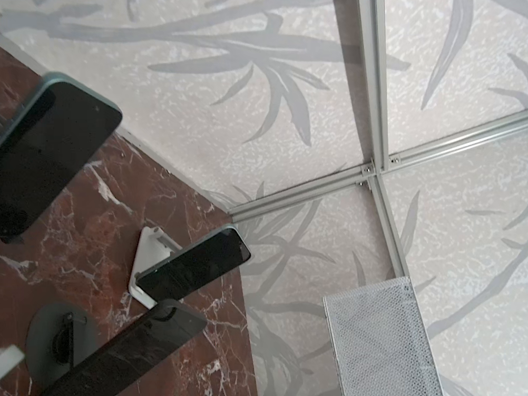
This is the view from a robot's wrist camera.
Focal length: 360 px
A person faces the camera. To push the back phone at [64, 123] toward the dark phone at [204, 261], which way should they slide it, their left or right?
Left.
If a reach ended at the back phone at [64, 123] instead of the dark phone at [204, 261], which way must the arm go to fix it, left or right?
Right.
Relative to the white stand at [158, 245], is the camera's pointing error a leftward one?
No.
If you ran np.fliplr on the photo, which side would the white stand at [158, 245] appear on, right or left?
Right.
